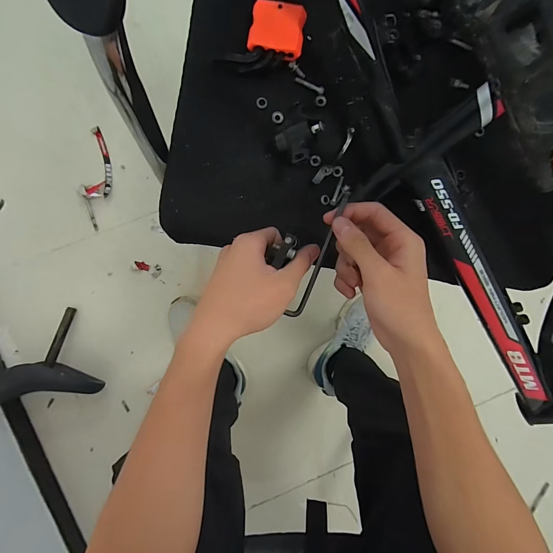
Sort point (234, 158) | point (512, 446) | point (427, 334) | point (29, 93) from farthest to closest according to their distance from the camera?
1. point (512, 446)
2. point (29, 93)
3. point (234, 158)
4. point (427, 334)

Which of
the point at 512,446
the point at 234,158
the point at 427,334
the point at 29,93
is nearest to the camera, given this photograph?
the point at 427,334

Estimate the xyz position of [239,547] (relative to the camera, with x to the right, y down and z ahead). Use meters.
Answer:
(-0.048, 0.348, 0.397)

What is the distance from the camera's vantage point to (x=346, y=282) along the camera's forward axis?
0.932 feet

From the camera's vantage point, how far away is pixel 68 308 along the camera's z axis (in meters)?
0.747

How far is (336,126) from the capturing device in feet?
1.109

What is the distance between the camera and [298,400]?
98.1 cm

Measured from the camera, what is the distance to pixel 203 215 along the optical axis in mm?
332

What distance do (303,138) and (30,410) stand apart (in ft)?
2.856

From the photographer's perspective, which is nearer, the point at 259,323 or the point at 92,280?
the point at 259,323

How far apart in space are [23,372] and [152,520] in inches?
25.79

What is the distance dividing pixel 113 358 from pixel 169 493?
0.645m

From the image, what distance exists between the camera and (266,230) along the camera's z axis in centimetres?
29.2

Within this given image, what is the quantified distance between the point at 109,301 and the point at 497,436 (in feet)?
3.623

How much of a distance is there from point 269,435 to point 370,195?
0.869m

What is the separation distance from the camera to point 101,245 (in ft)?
2.482

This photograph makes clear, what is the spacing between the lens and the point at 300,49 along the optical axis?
31.6cm

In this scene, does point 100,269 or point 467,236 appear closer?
point 467,236

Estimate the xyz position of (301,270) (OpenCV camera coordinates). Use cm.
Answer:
(2.3, -0.5, 27.8)

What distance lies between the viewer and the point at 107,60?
0.713 ft

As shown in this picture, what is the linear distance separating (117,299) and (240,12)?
659mm

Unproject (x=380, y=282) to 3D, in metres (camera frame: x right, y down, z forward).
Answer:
(0.079, 0.004, 0.235)
